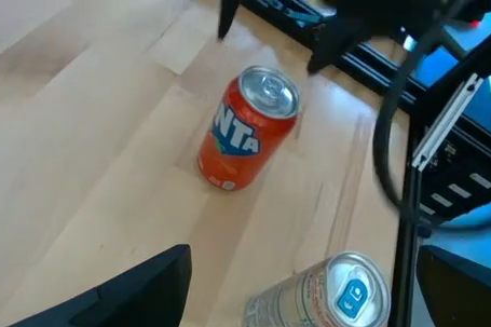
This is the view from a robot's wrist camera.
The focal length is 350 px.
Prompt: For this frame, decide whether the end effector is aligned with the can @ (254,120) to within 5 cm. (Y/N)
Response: Y.

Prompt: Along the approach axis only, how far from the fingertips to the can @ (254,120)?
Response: The approach-axis offset between the TCP and the can @ (254,120) is 18.1 cm.

